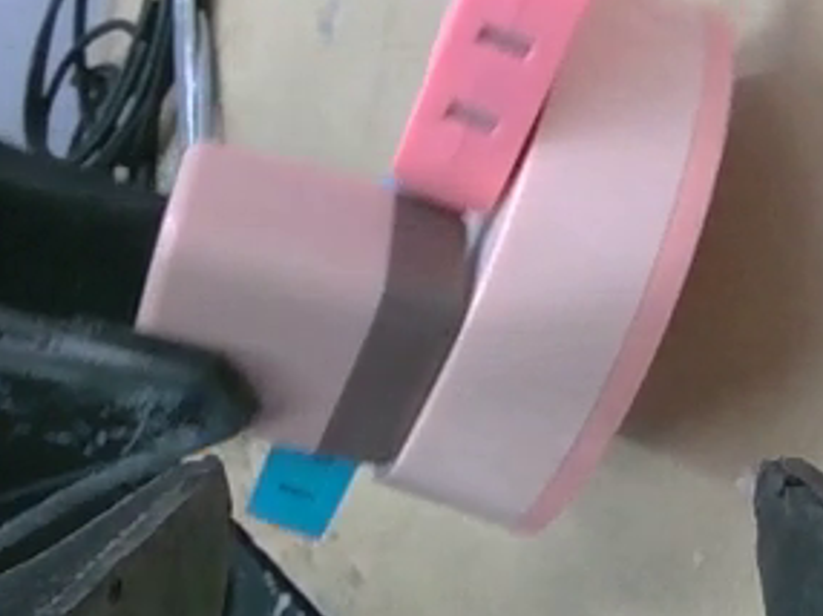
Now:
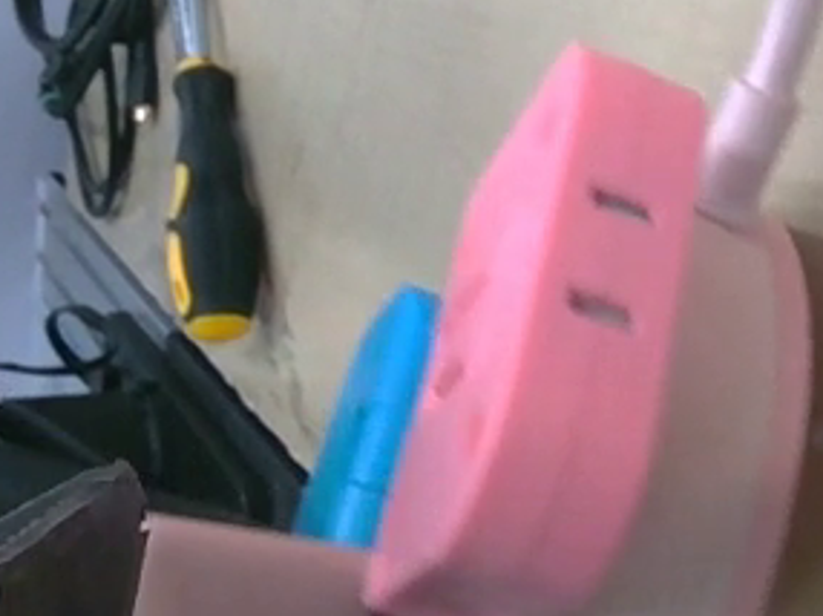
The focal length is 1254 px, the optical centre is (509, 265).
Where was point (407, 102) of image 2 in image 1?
hidden
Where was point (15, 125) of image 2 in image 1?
hidden
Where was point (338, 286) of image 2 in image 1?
hidden
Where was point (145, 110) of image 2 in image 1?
hidden
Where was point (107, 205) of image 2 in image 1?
hidden
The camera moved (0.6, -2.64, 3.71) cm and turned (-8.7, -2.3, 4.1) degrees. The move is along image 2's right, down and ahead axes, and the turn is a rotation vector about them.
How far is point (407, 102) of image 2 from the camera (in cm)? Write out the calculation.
Same point in image 1: hidden, so can't triangulate
Depth ≈ 32.2 cm
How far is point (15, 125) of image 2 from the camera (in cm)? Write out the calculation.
Same point in image 1: hidden, so can't triangulate
Depth ≈ 70.6 cm
